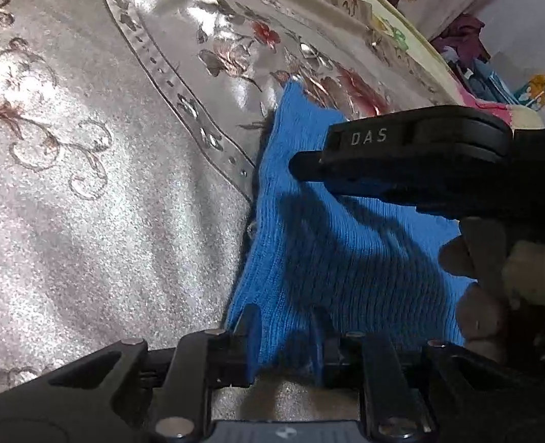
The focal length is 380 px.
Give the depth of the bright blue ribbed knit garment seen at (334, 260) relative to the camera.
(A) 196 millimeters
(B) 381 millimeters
(A)
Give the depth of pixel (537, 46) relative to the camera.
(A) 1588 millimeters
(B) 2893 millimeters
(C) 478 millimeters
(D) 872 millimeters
(A)
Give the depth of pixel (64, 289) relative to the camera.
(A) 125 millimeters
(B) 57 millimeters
(A)
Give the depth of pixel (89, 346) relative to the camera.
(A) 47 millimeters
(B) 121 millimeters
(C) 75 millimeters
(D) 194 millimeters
(B)
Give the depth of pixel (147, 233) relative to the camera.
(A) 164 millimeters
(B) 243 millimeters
(A)
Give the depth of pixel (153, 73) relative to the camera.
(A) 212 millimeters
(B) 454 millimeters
(A)
